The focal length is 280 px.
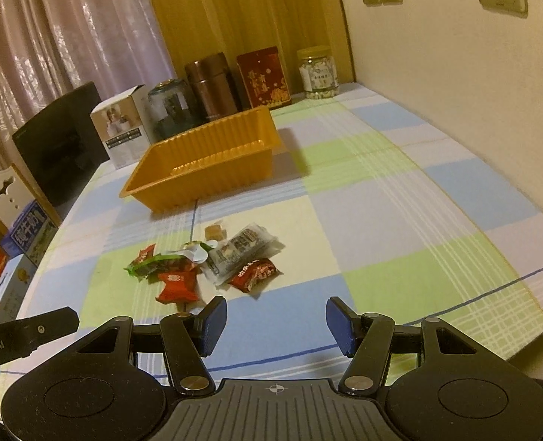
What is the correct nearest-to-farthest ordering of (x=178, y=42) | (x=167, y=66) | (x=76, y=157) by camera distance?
(x=178, y=42) < (x=76, y=157) < (x=167, y=66)

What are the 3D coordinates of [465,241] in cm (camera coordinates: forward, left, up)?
(25.3, -21.3, -2.0)

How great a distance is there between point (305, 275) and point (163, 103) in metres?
0.587

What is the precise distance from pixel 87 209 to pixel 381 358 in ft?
2.259

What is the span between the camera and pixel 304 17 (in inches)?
24.72

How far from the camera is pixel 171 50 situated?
2.083 feet

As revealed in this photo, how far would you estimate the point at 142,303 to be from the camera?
0.306 meters

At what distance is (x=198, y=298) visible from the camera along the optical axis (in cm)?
28.5

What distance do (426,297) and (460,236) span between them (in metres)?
0.095

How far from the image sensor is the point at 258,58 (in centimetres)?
61.0

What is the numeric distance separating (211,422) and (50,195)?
1241 mm

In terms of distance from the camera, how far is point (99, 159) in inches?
34.09

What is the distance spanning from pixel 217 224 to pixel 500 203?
380 mm

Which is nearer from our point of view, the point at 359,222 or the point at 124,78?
the point at 359,222

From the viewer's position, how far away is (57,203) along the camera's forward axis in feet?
2.996

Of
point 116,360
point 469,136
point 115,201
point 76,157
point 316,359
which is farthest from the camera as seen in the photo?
point 76,157

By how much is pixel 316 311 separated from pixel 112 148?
2.246ft

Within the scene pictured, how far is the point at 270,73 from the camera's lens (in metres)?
0.641

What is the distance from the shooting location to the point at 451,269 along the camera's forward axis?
0.767 ft

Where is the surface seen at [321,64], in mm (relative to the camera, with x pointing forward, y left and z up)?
(631, -126, 403)

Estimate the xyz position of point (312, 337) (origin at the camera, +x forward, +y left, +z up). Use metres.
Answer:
(0.226, -0.035, -0.101)

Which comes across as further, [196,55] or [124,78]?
[124,78]

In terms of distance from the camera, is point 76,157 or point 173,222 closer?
point 173,222
